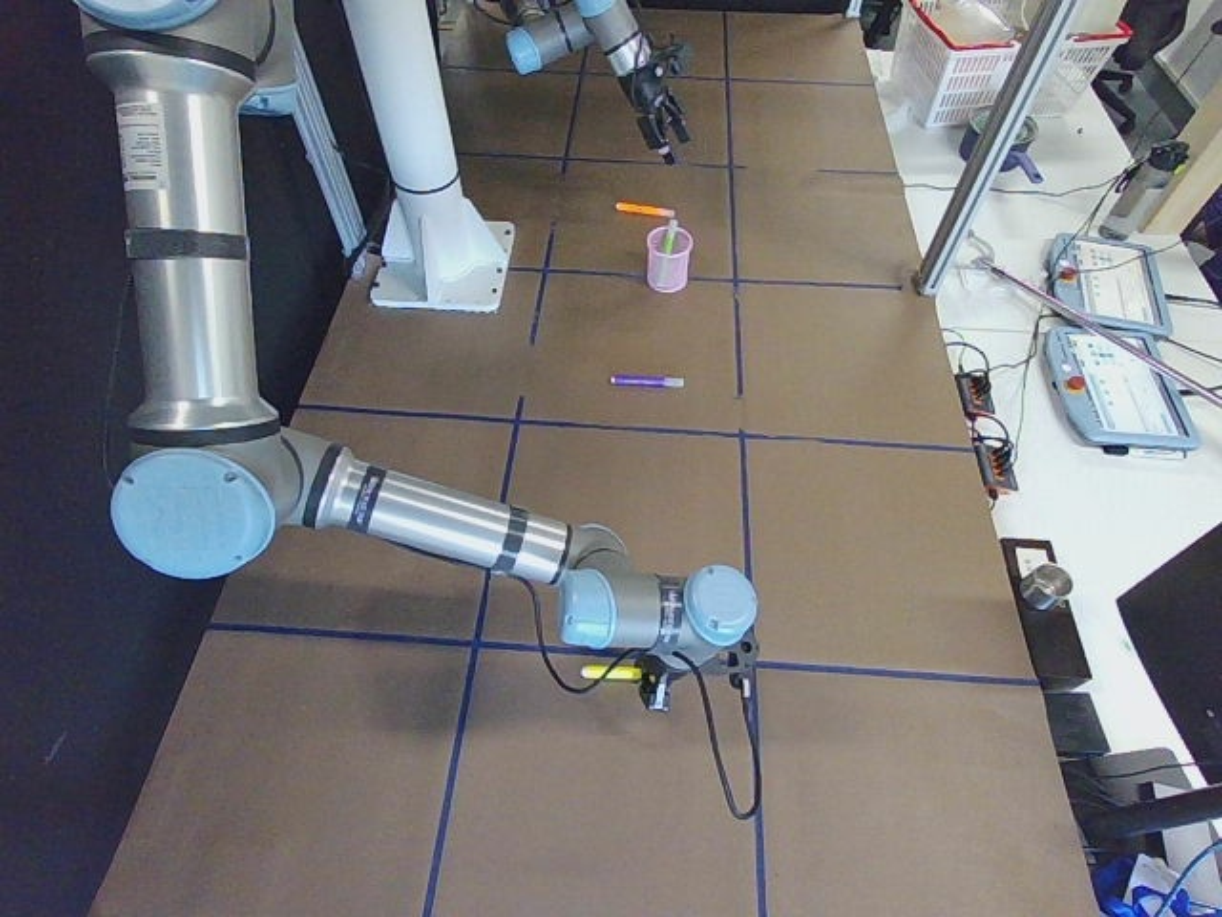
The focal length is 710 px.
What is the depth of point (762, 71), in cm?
196.3
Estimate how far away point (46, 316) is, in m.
0.787
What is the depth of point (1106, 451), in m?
1.346
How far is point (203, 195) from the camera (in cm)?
55.4
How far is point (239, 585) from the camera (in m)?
1.072
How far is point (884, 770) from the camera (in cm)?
92.8
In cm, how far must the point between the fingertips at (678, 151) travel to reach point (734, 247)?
26.5
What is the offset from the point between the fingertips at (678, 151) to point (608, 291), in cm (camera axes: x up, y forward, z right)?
-24.3, 10.3, -13.5
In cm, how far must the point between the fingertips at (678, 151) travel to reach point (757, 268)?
29.8
